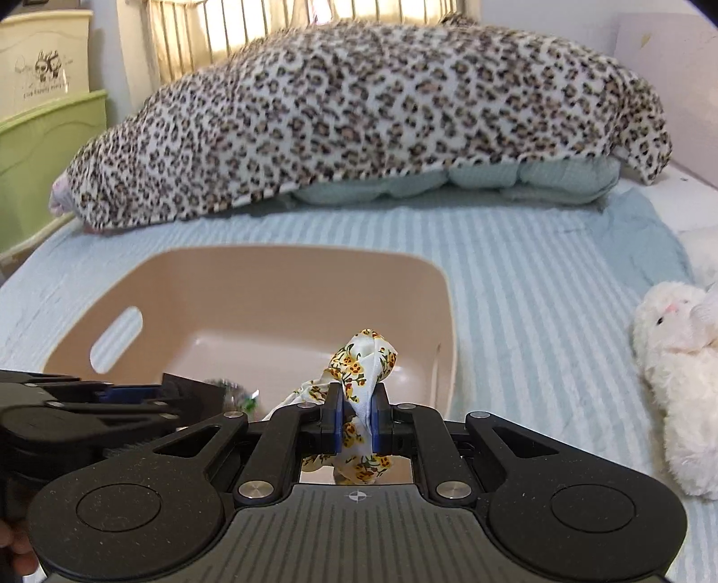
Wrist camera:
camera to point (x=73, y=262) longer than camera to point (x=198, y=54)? No
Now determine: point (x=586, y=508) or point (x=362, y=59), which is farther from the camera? Point (x=362, y=59)
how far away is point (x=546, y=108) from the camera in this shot ~407 millimeters
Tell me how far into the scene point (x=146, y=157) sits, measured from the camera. ~552 millimeters
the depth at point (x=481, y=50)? ~394 millimeters
